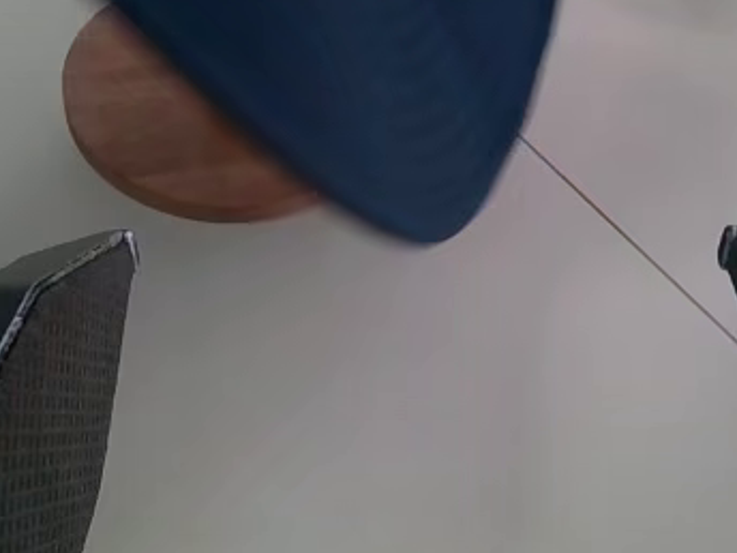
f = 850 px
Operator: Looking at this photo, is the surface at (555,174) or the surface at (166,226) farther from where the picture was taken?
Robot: surface at (555,174)
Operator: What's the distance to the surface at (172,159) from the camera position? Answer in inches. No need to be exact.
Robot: 13
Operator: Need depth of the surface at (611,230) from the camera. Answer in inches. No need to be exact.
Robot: 15
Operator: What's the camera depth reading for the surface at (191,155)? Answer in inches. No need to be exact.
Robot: 14
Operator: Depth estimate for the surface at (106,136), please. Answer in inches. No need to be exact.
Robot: 13
